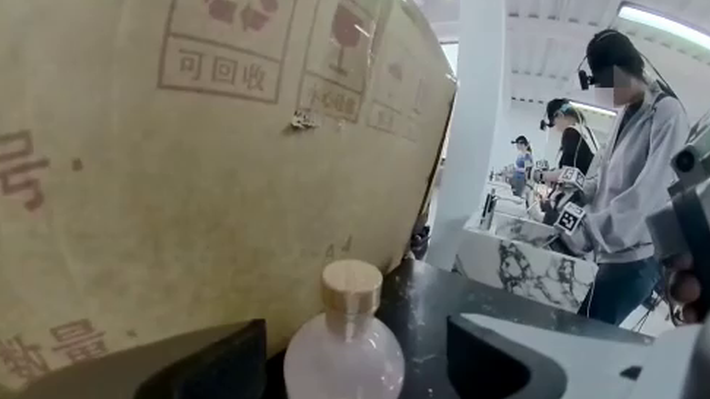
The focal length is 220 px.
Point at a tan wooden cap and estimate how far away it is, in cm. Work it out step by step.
Pixel: (352, 285)
Endpoints: (322, 287), (380, 287)
Size in pixels = 380 - 322 = 58 px
Real size ≈ 2.8 cm
Distance = focal length · real size / size in pixels = 220 · 2.8 / 58 = 10.6 cm
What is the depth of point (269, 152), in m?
0.104
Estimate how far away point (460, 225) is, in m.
1.288
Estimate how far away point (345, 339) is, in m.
0.104
